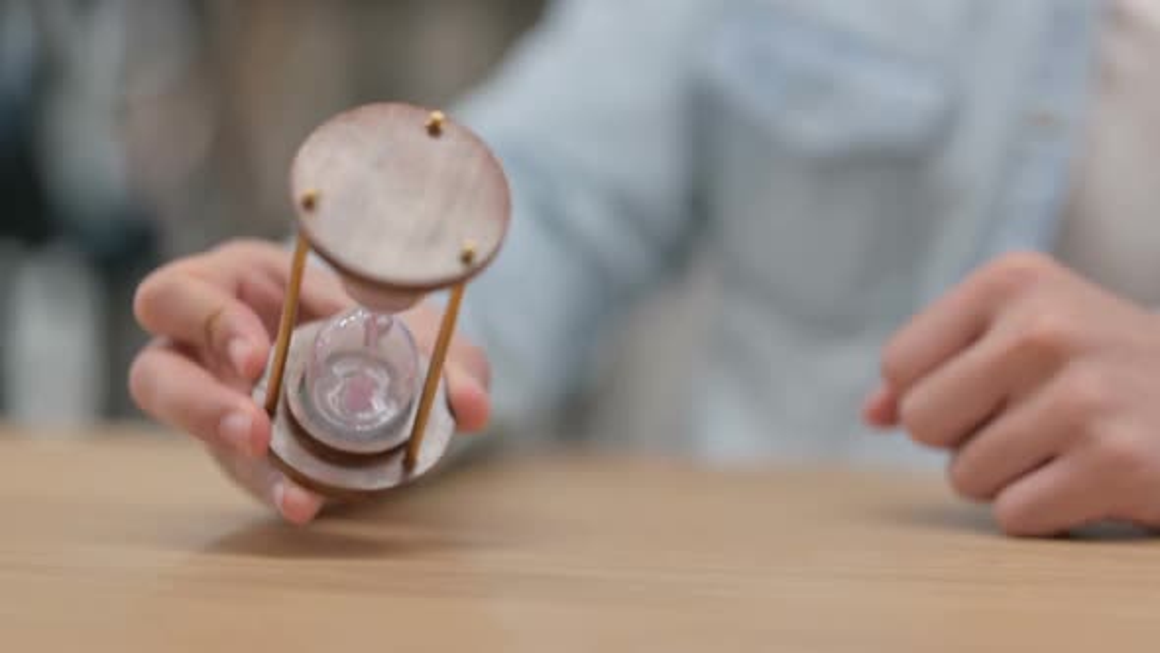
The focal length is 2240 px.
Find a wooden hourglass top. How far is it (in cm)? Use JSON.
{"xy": [400, 197], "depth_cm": 67.6}
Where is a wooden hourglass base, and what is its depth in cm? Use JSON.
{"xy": [347, 465], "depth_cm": 74.9}
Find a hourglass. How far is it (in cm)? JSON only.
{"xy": [390, 262], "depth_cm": 66.0}
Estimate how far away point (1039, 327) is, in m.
0.853
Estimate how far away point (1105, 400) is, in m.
0.840
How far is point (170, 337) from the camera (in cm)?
81.9
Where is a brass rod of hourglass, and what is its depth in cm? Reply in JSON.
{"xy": [433, 372], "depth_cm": 74.0}
